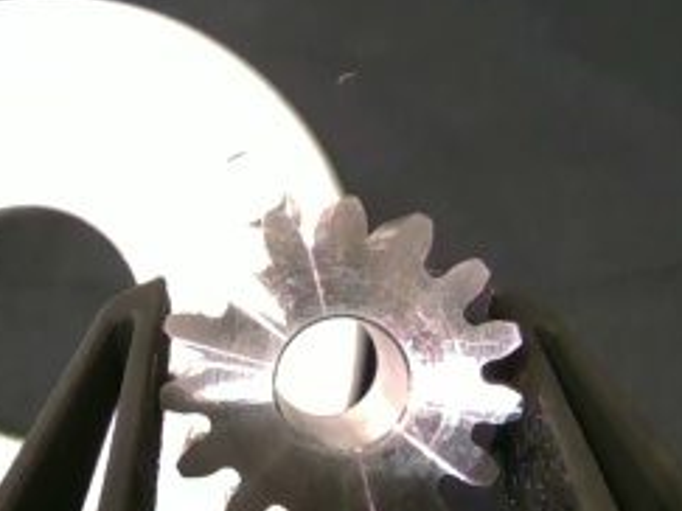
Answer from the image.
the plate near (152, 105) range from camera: 190mm
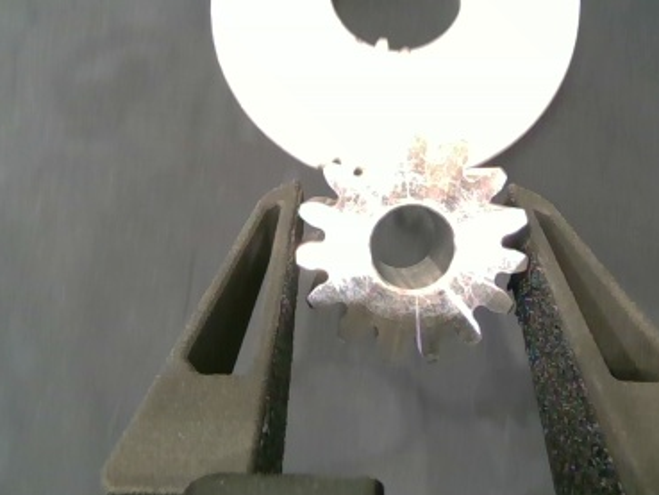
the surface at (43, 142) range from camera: 225mm
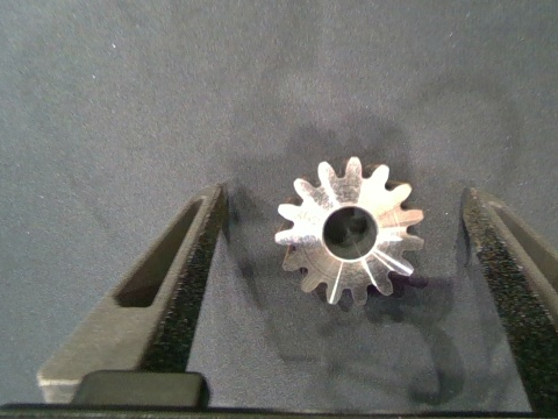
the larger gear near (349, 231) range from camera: 120mm
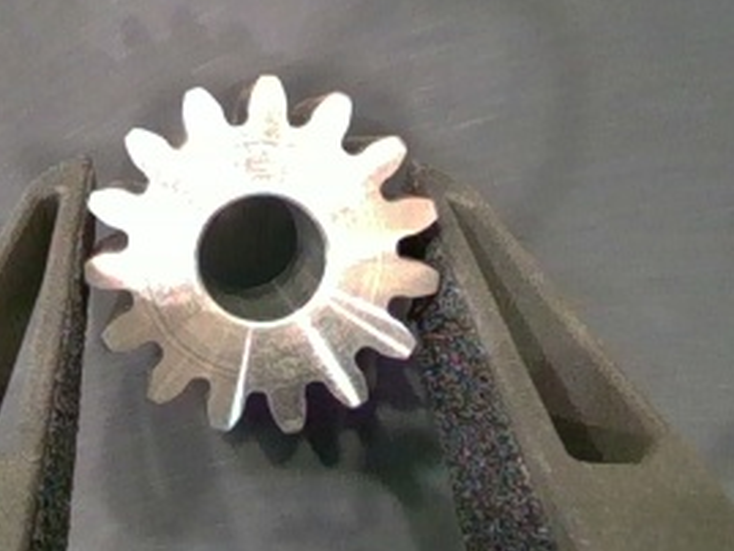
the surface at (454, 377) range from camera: 104mm
